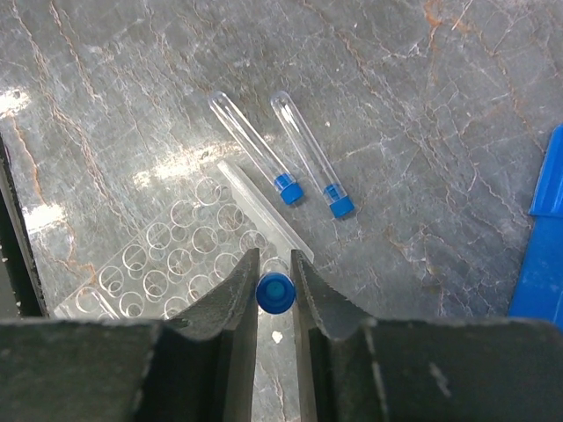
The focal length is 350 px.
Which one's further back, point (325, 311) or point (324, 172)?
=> Point (324, 172).
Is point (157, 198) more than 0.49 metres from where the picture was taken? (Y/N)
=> N.
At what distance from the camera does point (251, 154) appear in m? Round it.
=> 0.22 metres.
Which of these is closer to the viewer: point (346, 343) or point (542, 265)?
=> Point (346, 343).
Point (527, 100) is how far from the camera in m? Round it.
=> 0.20 metres.
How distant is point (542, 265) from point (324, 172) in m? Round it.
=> 0.13 metres.
